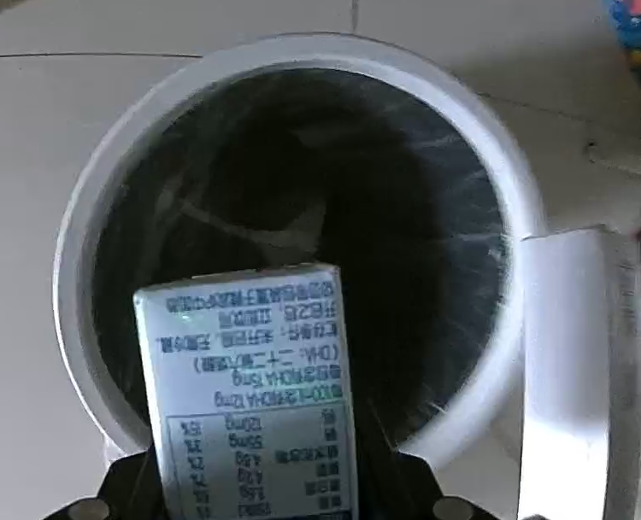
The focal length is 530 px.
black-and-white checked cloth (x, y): not found
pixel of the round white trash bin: x=88, y=225
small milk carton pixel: x=259, y=464
